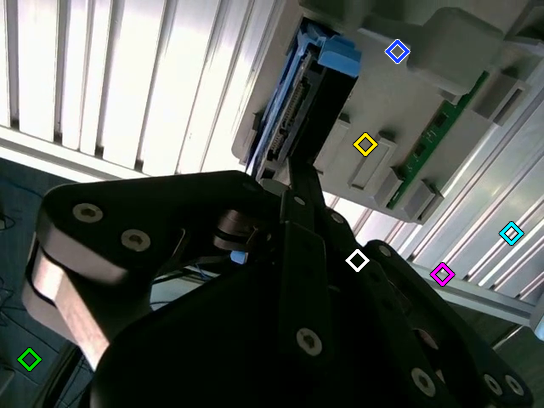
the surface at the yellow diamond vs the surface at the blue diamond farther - The surface at the yellow diamond.
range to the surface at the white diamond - 9.9 cm.
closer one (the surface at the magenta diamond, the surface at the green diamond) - The surface at the magenta diamond.
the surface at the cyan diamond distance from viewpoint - 36.7 cm.
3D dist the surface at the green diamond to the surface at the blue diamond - 246.5 cm.
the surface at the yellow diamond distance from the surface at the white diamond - 22.9 cm.
